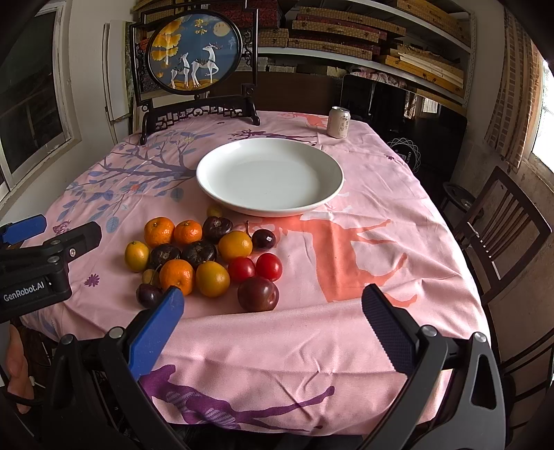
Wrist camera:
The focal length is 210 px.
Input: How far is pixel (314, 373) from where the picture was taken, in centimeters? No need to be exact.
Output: Pixel (314, 373) sits about 15 cm away.
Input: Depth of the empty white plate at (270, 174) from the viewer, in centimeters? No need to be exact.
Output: About 38 cm from the camera.
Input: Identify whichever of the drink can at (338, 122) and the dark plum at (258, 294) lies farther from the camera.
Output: The drink can is farther.
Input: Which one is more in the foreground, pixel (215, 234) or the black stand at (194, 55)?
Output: Closer: pixel (215, 234)
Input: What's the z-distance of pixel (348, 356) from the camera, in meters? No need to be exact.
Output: The depth is 0.16 m.
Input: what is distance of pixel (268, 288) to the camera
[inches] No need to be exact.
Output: That's 8 in.
